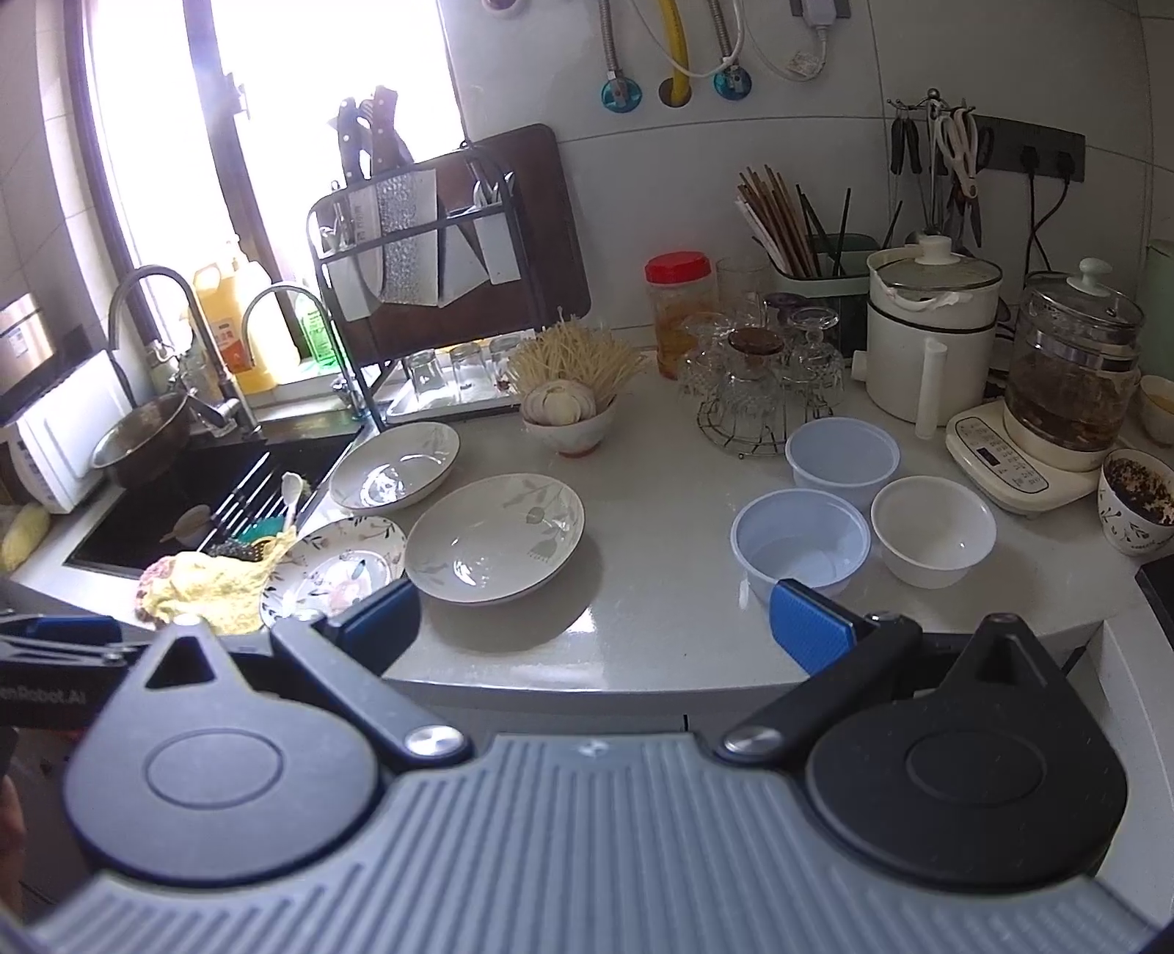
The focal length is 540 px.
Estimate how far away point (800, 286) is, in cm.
65.6
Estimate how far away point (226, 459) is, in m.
0.948
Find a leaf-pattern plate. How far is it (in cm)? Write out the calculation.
Pixel: (496, 536)
Endpoints: (404, 566), (584, 515)
Span in the image = √((584 - 404)² + (566 - 515)²) = 187 px
Physical span ≈ 18.6 cm
Depth = focal length × physical span / span in the image = 540 × 18.6 / 187 = 53.7 cm
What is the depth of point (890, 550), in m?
0.387
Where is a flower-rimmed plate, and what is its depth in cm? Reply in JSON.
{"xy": [345, 563], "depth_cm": 55.5}
